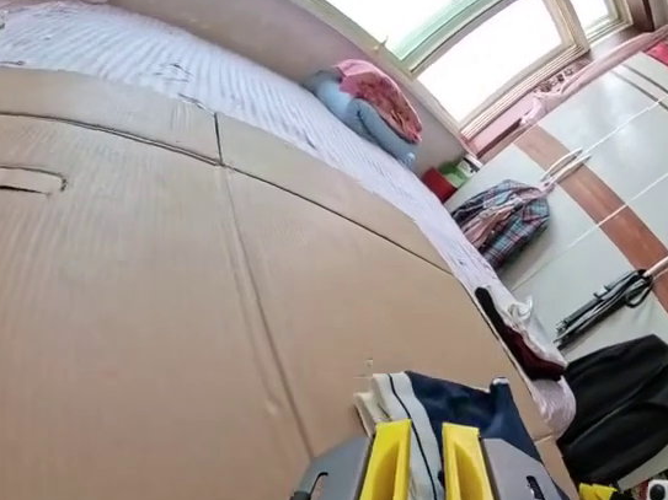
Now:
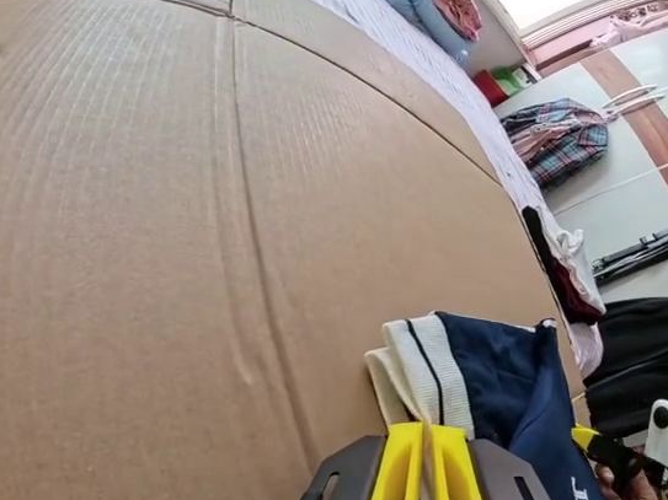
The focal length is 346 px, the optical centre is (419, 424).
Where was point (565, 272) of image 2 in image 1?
[518, 336]
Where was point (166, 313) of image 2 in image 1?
[217, 371]
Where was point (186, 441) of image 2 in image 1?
[234, 445]
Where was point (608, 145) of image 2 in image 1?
[550, 215]
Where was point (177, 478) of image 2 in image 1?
[228, 466]
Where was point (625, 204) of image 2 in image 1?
[575, 265]
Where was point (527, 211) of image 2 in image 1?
[479, 292]
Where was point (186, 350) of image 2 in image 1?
[231, 393]
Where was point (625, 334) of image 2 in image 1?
[597, 384]
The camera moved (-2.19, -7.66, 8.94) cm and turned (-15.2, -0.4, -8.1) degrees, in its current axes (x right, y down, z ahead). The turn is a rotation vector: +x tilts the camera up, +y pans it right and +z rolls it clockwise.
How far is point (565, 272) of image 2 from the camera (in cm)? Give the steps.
Match in image 1: (518, 336)
Lens distortion: too large to triangulate
Depth ≈ 91.9 cm
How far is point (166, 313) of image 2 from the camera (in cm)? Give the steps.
Match in image 1: (217, 371)
Lens distortion: too large to triangulate
Depth ≈ 14.9 cm
